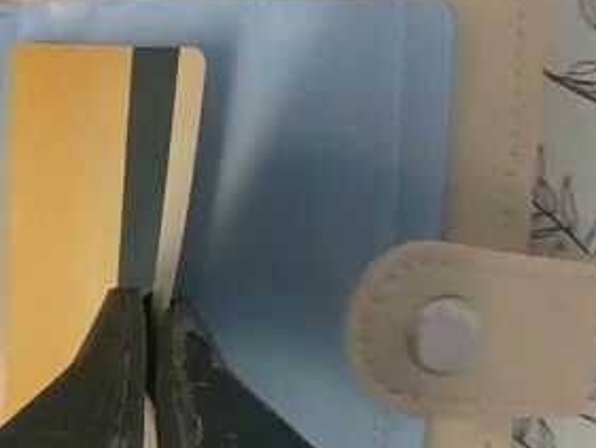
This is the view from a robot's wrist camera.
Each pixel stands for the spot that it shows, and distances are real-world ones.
I'd like to know the distance between the spot at [242, 440] and the spot at [249, 18]. It's about 3.2 inches.
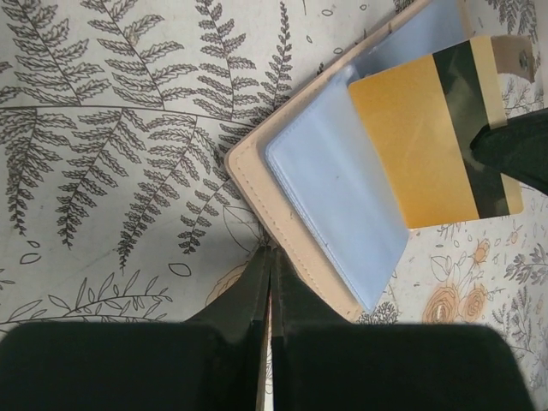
I'd like to know the distance between the spot at [151, 268] and the spot at [35, 62]. It's about 2.8 inches.
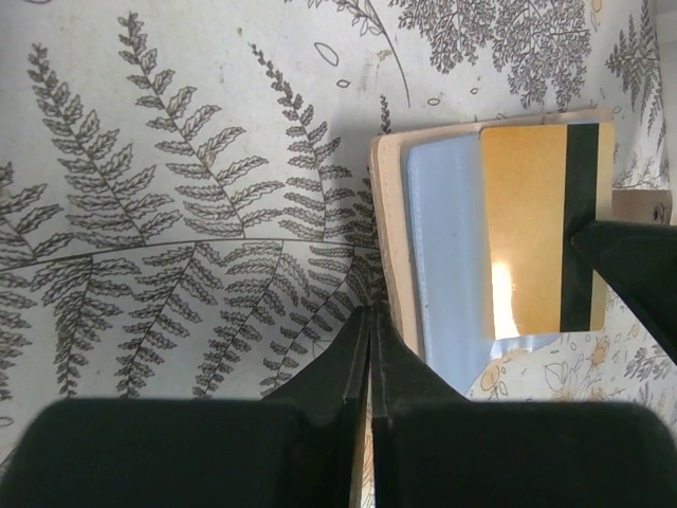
I'd like to know the distance between the spot at [162, 57] and the spot at [433, 397]. It's about 3.7 inches.
